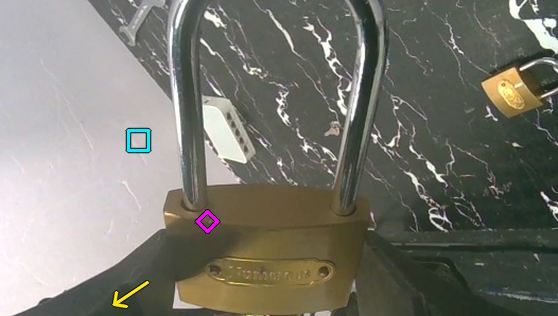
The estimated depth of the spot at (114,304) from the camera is 8.5 cm.
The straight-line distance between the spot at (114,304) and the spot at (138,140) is 75.7 cm.
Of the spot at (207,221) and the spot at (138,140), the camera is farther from the spot at (138,140).
